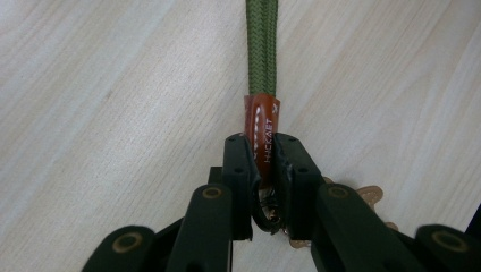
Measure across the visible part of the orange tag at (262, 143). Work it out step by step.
Real size ≈ 3.7 cm
Edge pixels: (261, 94), (264, 187)
Size in pixels = sqrt((264 - 261)^2 + (187 - 94)^2) = 93 px
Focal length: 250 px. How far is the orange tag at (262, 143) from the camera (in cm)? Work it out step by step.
Distance from the camera = focal length * real size / size in pixels = 250 * 3.7 / 93 = 9.9 cm
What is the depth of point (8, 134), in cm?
10.9
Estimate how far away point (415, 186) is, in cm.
12.8
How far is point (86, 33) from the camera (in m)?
0.113
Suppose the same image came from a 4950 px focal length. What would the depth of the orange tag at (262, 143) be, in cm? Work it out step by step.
Distance from the camera = focal length * real size / size in pixels = 4950 * 3.7 / 93 = 196.9 cm
